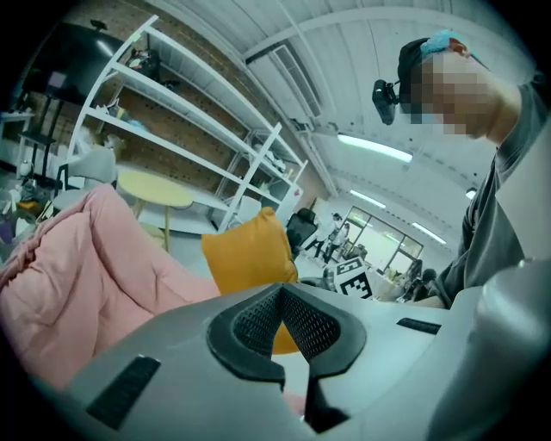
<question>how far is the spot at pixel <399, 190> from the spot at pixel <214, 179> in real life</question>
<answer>Roughly 14.3 ft in a straight line.</answer>
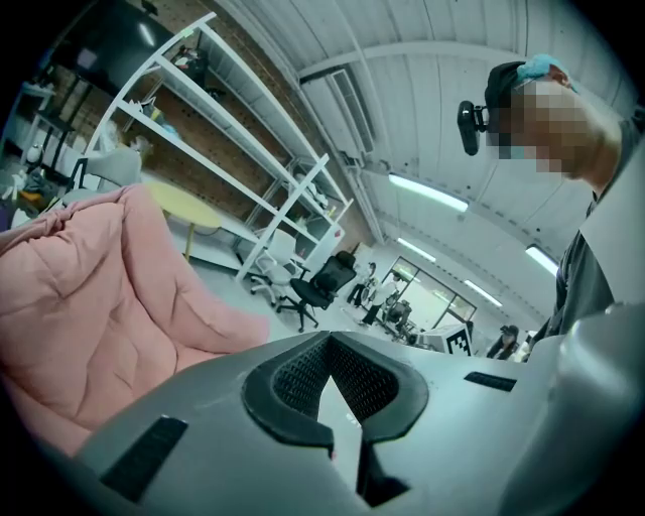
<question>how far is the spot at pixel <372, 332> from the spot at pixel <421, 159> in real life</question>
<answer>Roughly 12.8 ft in a straight line.</answer>
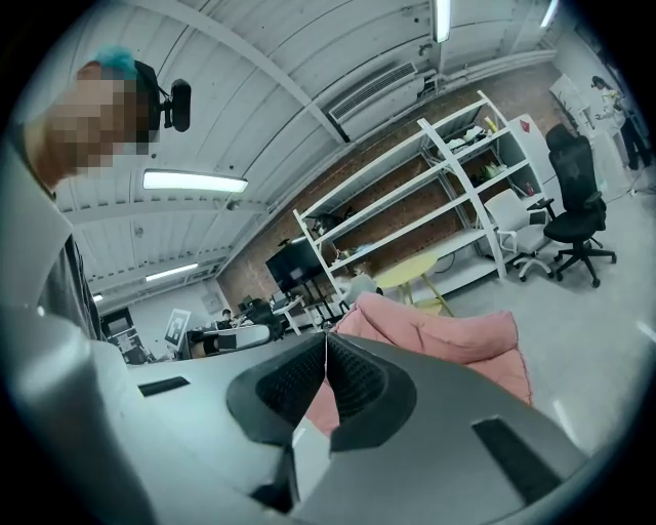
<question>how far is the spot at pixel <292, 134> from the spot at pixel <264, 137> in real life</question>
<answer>Roughly 1.3 ft in a straight line.</answer>
